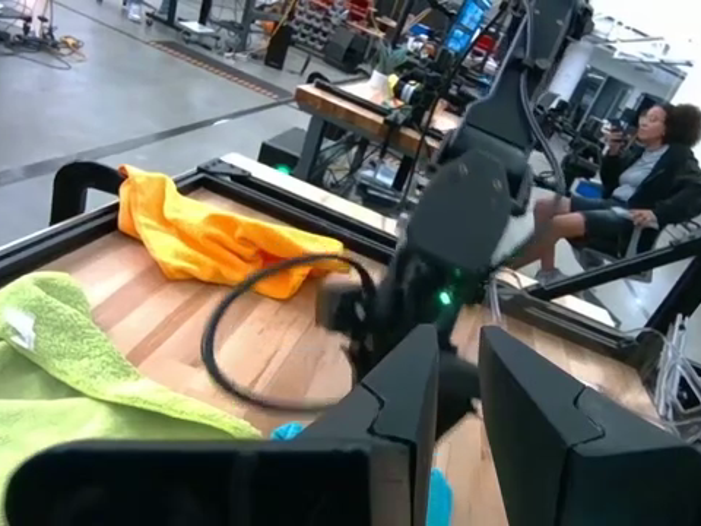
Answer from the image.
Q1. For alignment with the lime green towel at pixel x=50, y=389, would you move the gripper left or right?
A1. left

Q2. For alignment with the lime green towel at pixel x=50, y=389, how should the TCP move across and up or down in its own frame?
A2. left 26.4 centimetres, down 13.2 centimetres

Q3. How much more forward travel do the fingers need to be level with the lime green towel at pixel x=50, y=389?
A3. approx. 17.4 centimetres

